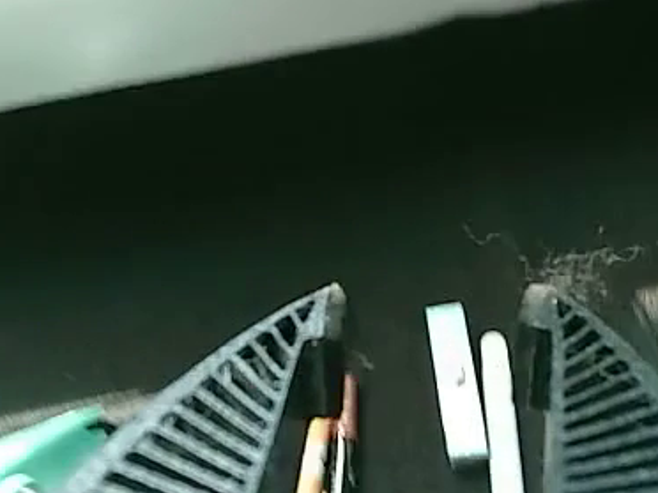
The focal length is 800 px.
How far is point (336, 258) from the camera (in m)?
0.399
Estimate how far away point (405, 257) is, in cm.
39.5
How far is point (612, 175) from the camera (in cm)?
41.5
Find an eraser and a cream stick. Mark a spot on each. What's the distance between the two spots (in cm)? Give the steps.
Eraser: pixel (450, 386), depth ≈ 34.7 cm
Cream stick: pixel (499, 447), depth ≈ 32.9 cm
Difference in the image plane ≈ 2.9 cm
Depth difference = 34.7 - 32.9 = 1.8 cm
Distance = √(difference in the image plane² + depth difference²) = √(2.9² + 1.8²) = 3.4 cm
